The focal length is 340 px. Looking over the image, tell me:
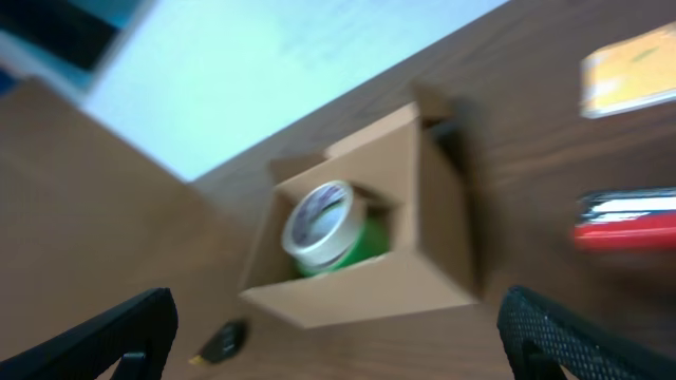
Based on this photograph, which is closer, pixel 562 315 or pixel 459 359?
pixel 562 315

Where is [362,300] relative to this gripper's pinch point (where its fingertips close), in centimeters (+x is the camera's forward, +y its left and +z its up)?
(20.0, -2.4, -6.1)

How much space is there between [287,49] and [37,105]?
0.740m

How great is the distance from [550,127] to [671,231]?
0.149 m

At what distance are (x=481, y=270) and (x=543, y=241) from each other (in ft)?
0.175

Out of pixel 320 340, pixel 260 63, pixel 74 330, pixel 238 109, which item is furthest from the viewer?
pixel 238 109

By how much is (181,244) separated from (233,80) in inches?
15.53

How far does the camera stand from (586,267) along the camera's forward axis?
23.9 centimetres

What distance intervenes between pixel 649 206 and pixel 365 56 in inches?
20.26

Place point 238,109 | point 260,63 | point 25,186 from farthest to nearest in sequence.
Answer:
point 25,186 → point 238,109 → point 260,63

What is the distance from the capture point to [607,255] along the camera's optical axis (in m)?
0.235

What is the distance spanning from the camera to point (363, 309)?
31.3cm

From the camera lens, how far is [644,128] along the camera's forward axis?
270mm

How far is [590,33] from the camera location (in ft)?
1.202

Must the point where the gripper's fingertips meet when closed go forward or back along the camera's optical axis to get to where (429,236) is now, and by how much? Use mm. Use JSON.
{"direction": "forward", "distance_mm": 145}

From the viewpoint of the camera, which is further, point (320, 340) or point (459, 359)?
point (320, 340)

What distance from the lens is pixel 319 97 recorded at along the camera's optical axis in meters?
0.737

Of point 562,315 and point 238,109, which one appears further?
point 238,109

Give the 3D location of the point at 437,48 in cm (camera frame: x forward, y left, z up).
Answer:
(56.6, -17.1, 23.3)

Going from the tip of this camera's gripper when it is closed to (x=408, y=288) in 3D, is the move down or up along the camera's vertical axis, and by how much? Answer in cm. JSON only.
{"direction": "down", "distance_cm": 4.3}

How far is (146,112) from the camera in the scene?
35.51 inches

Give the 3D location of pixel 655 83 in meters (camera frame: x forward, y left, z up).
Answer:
(0.273, -0.257, 0.084)

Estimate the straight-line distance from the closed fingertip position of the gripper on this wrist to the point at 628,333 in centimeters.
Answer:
21.5

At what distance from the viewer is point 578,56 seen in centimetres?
35.9

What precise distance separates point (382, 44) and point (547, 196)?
434mm

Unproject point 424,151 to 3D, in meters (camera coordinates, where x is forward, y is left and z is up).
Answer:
(0.293, -0.076, 0.032)

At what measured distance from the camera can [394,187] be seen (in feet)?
1.238
